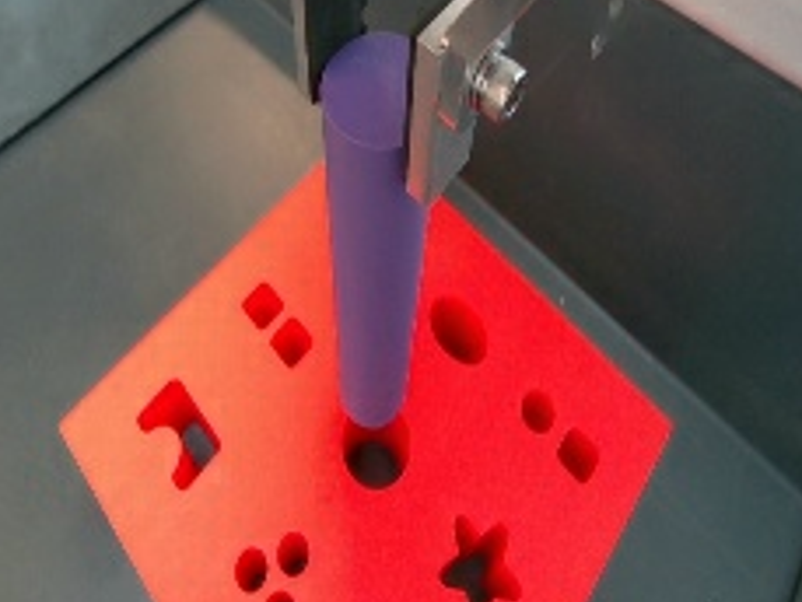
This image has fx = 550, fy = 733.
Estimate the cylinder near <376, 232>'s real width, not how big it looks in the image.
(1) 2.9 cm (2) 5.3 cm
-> 1
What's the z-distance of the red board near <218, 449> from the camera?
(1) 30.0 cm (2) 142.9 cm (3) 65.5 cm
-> 1
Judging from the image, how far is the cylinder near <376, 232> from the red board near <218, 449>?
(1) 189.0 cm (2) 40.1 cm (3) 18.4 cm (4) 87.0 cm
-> 3
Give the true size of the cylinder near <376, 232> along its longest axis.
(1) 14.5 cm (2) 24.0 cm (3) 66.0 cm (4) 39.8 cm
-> 1
